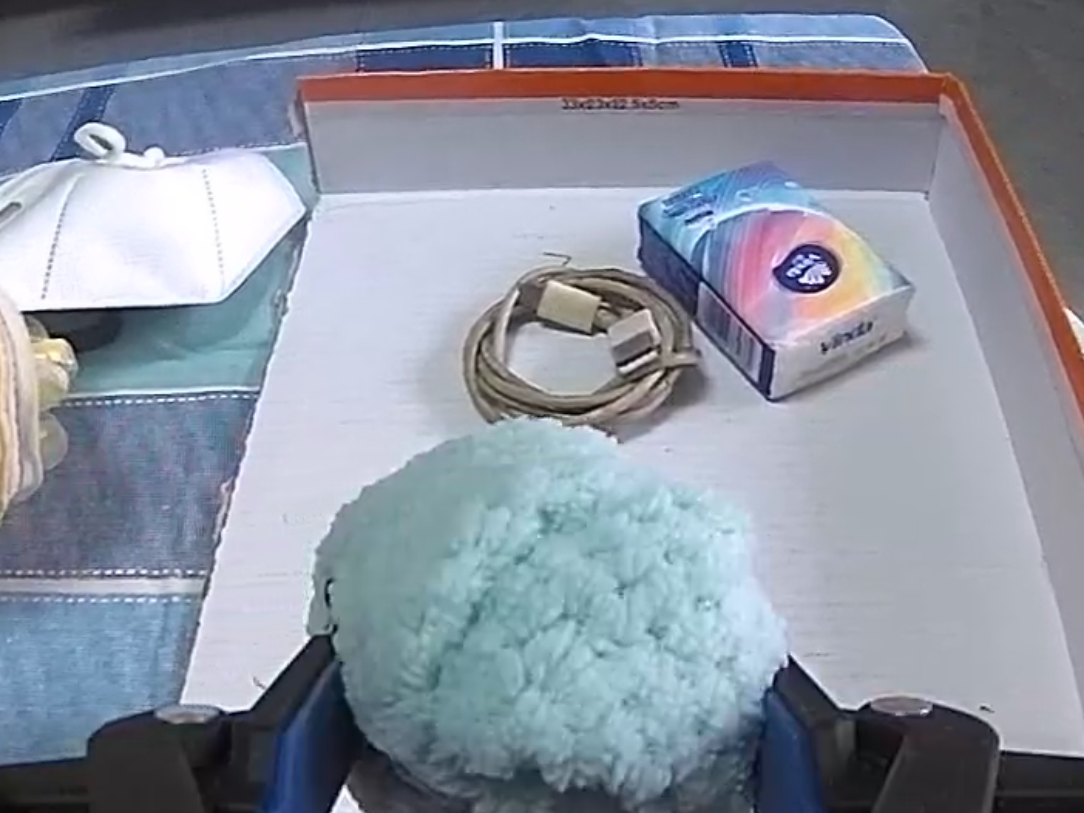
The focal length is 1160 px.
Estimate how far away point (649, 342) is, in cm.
32.3
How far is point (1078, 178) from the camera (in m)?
1.049
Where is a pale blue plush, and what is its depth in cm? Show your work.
Location: (550, 639)
Endpoints: (362, 733), (767, 599)
Apparent size = √((767 − 362)² + (733 − 599)²) = 427 px
Physical size ≈ 4.3 cm
Depth = focal length × physical size ÷ apparent size = 1160 × 4.3 ÷ 427 = 11.7 cm
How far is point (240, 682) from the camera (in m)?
0.274
